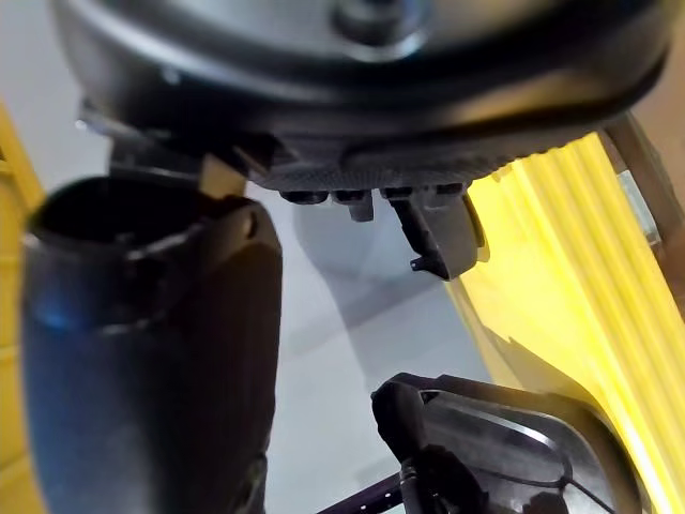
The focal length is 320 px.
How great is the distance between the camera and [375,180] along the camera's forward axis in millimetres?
75

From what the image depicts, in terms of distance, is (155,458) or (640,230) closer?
(155,458)

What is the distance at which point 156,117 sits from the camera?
49 millimetres

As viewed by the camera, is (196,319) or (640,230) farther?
(640,230)

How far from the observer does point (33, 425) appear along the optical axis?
4.2 centimetres

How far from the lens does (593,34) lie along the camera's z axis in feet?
0.149

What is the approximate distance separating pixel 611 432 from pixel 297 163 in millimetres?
241

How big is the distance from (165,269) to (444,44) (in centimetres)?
4.8

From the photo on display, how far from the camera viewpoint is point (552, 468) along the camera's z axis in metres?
0.203

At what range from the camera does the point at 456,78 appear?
0.156ft

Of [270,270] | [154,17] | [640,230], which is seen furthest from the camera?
[640,230]

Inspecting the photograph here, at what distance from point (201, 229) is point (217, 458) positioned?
3.9 cm

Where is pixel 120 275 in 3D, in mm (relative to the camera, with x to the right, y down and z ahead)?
(-27, 1, 37)

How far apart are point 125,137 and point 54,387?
3.7 centimetres

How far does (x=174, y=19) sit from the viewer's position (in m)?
0.042

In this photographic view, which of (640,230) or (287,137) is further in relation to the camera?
(640,230)

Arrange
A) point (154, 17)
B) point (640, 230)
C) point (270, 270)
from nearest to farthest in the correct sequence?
1. point (154, 17)
2. point (270, 270)
3. point (640, 230)

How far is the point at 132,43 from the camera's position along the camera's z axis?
43 millimetres

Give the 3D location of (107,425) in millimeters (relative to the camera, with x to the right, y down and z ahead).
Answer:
(-31, 21, 42)

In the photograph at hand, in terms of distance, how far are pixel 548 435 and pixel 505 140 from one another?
0.216 meters

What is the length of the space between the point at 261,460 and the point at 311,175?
65 mm

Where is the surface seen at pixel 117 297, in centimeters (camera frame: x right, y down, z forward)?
(-2.7, 0.4, 3.8)

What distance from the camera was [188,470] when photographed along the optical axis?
4.9cm
